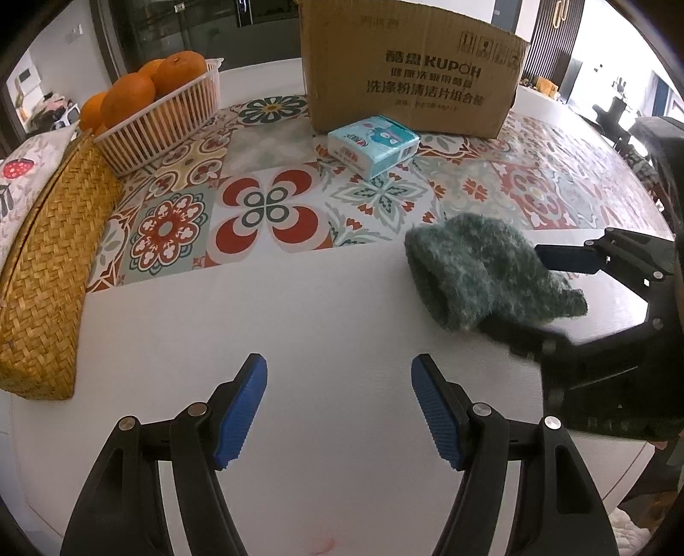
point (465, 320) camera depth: 12 cm
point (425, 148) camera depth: 23 cm
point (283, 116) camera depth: 27 cm
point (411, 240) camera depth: 15 cm
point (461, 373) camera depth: 14 cm
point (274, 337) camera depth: 15 cm
